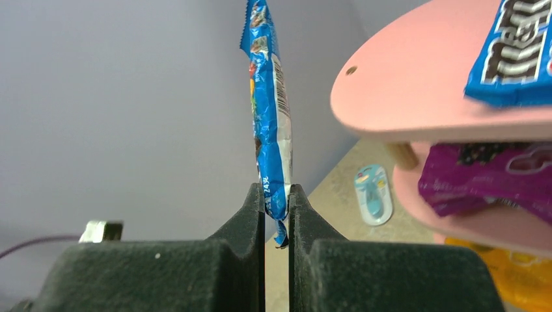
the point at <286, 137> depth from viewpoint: 0.13 meters
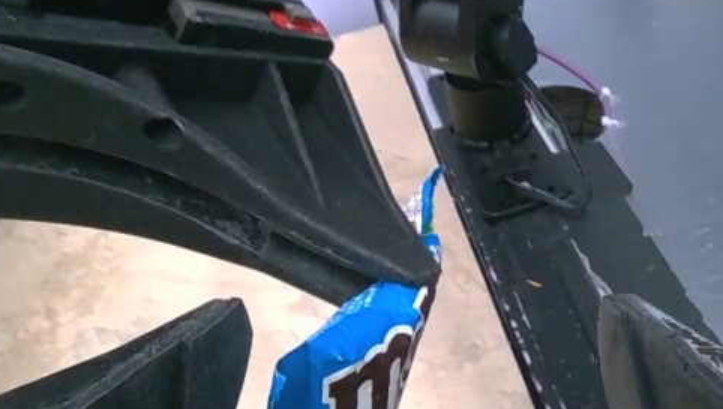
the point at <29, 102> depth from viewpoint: 0.16 meters
